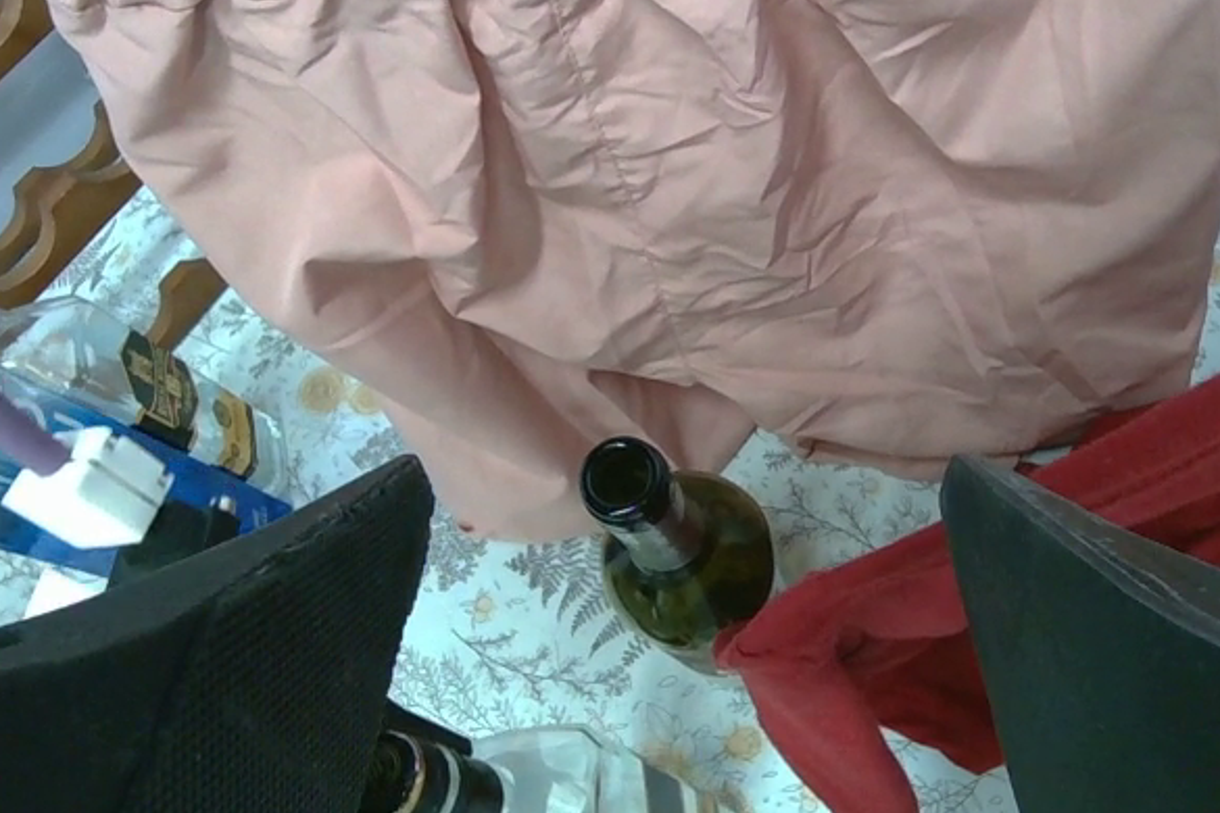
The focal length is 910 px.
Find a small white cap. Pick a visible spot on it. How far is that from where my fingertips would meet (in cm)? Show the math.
Where the fingertips would meet: pixel (689, 471), depth ≈ 14.9 cm
Small white cap: pixel (92, 505), depth ≈ 16.3 cm
Forward = object depth - fingertip depth = 16.3 - 14.9 = 1.4 cm
Right of the fingertips ≈ -10.9 cm
Down from the fingertips ≈ 0.8 cm
Distance = √(forward² + right² + down²) = √(1.4² + (-10.9)² + 0.8²) = 11.0 cm
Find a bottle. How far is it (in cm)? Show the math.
Position in the image: (689, 570)
Edges: (620, 611), (714, 476)
Size in pixels = √((714 - 620)² + (611 - 476)²) = 165 px
True size ≈ 6.8 cm
Distance = focal length · true size / size in pixels = 910 · 6.8 / 165 = 37.5 cm
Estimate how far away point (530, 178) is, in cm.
38.8
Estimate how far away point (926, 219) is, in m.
0.439
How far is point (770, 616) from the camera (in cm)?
21.2
